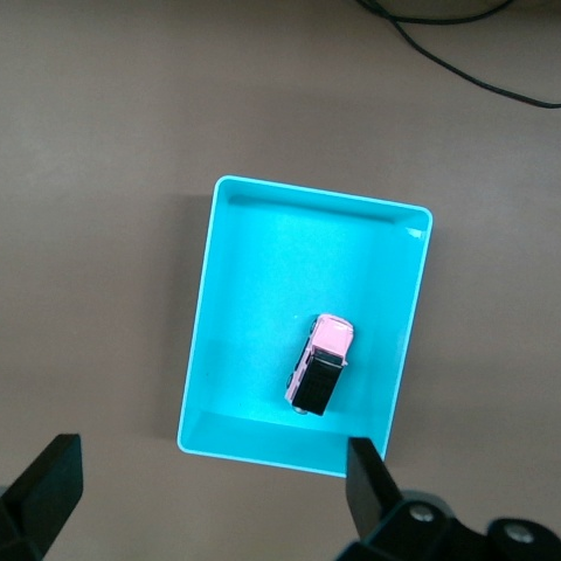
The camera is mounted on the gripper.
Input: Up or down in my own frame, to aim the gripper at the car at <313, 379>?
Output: Move down.
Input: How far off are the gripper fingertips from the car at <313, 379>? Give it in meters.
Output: Looks like 0.412 m.
